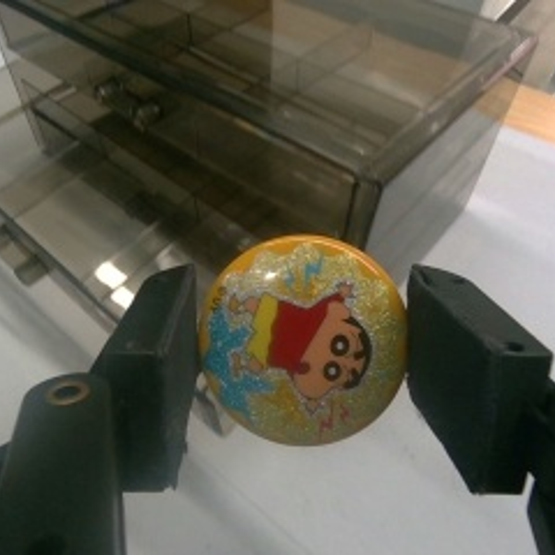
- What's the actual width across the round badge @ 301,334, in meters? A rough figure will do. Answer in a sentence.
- The real width of the round badge @ 301,334 is roughly 0.04 metres.
